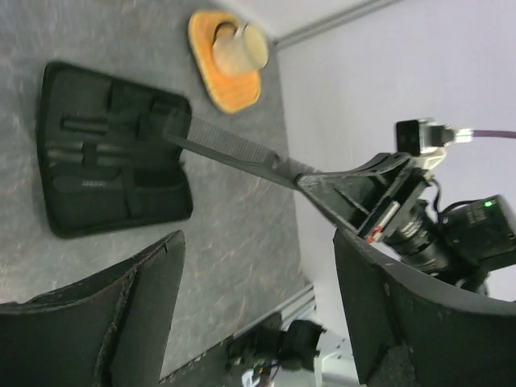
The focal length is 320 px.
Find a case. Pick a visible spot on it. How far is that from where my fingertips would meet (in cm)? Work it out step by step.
Where the fingertips would meet: at (259, 234), depth ≈ 14.9 cm
Case: at (110, 179), depth ≈ 42.8 cm
Ahead = object depth - fingertip depth = 42.8 - 14.9 = 27.9 cm
Right of the fingertips ≈ -20.6 cm
Down from the fingertips ≈ -4.0 cm
Total distance = √(ahead² + right² + down²) = √(27.9² + (-20.6)² + (-4.0)²) = 34.9 cm
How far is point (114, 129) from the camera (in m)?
0.430
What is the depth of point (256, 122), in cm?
78.2
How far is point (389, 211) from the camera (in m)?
0.312
